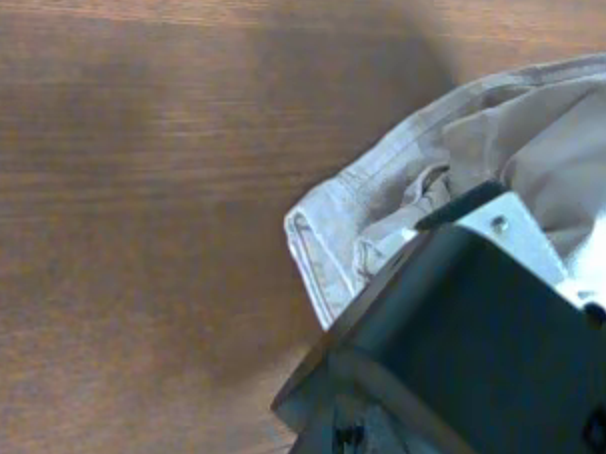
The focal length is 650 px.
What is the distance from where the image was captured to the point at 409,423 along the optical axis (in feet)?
0.408

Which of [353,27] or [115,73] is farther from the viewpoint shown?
[353,27]

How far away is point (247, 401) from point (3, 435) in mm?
113

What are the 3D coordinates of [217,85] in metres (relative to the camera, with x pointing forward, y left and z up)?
(0.369, 0.048, 0.080)

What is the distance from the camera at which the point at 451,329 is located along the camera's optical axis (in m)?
0.124

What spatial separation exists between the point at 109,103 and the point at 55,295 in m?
0.102

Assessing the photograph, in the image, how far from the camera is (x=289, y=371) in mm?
355

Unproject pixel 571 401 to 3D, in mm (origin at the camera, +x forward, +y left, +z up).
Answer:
(122, -52, -34)

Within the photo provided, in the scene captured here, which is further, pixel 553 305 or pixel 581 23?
pixel 581 23

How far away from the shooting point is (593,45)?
1.634 feet

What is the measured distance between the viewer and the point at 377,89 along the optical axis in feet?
1.345

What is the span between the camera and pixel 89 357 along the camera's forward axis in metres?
0.319

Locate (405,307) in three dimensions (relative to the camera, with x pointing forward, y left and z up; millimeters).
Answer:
(125, -20, -15)

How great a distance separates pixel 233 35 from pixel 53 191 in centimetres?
13.4

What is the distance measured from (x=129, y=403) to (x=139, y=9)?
20.7 cm

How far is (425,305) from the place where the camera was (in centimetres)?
12.5

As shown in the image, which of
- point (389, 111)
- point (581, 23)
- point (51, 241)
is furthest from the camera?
point (581, 23)

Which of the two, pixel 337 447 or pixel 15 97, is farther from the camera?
pixel 15 97

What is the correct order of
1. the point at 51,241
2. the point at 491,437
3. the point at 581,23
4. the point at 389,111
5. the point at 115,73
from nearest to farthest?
the point at 491,437, the point at 51,241, the point at 115,73, the point at 389,111, the point at 581,23

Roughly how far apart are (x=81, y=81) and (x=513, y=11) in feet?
1.021

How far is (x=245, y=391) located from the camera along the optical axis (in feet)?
1.130

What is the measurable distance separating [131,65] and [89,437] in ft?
0.619

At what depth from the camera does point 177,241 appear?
34.5 cm
